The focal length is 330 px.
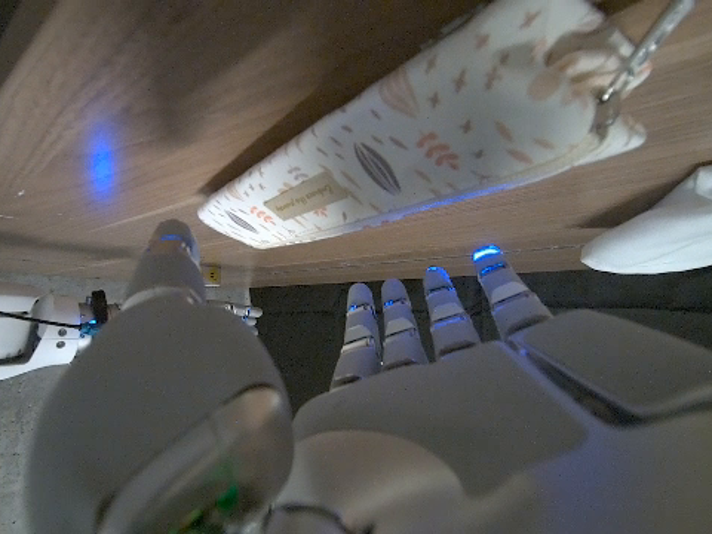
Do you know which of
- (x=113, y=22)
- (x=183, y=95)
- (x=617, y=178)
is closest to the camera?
(x=113, y=22)

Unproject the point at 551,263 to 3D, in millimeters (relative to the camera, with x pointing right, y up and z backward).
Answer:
(294, 3, -554)

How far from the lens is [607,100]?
0.094 meters

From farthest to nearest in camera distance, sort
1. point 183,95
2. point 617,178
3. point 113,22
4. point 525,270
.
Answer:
point 525,270
point 617,178
point 183,95
point 113,22

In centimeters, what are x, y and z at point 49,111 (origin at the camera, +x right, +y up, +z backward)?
(-11.7, 5.4, -11.3)

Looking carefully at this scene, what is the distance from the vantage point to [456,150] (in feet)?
0.317

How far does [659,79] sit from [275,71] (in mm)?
127

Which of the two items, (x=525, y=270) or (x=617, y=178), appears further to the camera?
(x=525, y=270)

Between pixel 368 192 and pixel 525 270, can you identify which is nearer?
pixel 368 192

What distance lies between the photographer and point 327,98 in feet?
0.392

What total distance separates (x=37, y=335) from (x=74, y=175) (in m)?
0.267

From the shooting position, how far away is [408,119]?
93mm

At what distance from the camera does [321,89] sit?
0.375ft

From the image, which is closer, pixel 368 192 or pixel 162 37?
pixel 162 37

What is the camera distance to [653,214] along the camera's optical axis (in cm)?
23.9

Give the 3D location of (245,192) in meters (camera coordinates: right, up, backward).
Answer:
(-0.054, 0.033, -0.155)

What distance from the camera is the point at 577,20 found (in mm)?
86

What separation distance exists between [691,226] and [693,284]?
0.594 metres

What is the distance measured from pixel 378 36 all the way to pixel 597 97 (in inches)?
2.24

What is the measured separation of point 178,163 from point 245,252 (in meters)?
0.250

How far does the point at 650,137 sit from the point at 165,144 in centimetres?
21.6

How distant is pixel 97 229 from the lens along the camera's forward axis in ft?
0.902

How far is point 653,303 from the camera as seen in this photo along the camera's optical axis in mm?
687
